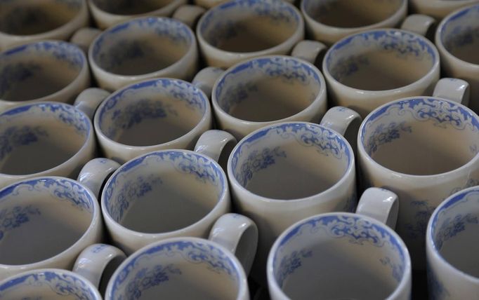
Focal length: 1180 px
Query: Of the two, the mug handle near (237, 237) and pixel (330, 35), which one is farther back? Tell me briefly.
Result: The more distant is pixel (330, 35).
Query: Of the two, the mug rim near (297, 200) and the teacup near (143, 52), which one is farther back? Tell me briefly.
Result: The more distant is the teacup.
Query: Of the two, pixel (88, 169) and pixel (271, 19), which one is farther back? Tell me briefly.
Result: The more distant is pixel (271, 19).
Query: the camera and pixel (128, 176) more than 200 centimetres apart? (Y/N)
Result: N
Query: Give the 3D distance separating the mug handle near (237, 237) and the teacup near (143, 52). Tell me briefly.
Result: Estimated: 28.5 centimetres.
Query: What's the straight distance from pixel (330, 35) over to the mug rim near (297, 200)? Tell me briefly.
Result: Around 21.0 centimetres.
